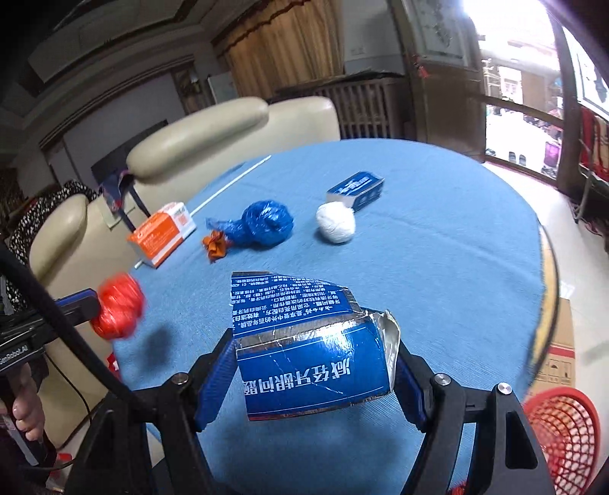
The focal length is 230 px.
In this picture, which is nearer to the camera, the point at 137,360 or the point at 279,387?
the point at 279,387

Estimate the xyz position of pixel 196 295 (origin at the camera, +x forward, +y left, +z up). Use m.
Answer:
(0.304, 0.158, -0.038)

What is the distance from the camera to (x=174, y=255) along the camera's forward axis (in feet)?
1.335

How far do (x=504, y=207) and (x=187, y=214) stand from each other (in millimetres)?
605

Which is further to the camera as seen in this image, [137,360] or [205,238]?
[205,238]

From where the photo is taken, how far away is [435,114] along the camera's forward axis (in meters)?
1.356

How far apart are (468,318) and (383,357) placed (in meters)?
0.161

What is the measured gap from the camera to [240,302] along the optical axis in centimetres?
11.1

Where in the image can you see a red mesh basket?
(563,434)

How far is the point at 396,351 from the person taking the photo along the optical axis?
8.9cm

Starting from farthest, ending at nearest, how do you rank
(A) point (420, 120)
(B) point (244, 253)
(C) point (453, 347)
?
1. (A) point (420, 120)
2. (B) point (244, 253)
3. (C) point (453, 347)

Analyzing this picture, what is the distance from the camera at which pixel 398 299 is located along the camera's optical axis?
0.742 feet

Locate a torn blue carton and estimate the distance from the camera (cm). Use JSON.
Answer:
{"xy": [312, 365], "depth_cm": 8.7}

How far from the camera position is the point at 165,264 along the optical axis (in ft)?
1.298

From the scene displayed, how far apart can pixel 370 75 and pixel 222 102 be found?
124.57 inches

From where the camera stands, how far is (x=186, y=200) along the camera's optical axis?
0.659 meters

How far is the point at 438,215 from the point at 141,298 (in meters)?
0.387

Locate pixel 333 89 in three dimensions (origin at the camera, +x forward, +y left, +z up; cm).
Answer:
(174.7, -24.3, 170.8)

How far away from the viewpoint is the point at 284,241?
0.344m
